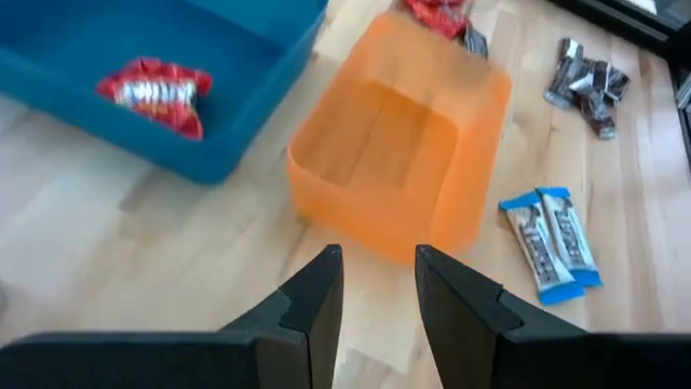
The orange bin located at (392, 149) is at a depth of 31.1 centimeters.
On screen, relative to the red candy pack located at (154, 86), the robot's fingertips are lower.
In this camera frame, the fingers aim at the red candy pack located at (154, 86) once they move up.
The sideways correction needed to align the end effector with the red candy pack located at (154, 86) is 15.4 centimeters left.
